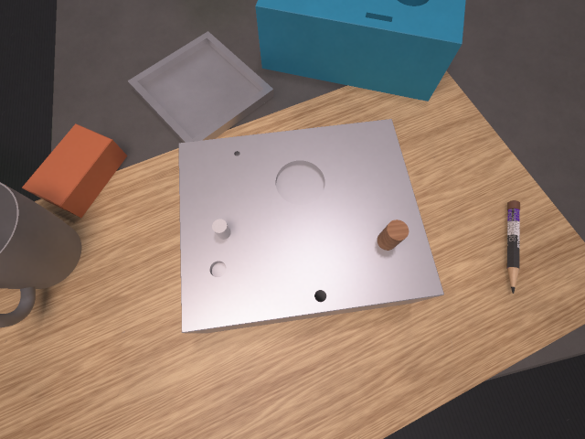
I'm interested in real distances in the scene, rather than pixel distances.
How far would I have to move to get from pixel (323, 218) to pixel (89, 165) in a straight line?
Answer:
0.223 meters.
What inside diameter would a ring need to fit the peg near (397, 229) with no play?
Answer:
0.014 meters.
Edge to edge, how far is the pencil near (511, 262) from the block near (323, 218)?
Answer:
0.089 meters.
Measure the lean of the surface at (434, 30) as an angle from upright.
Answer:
90°.
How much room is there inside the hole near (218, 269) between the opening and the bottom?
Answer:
0.006 meters.
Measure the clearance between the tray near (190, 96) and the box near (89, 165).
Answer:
0.053 meters.
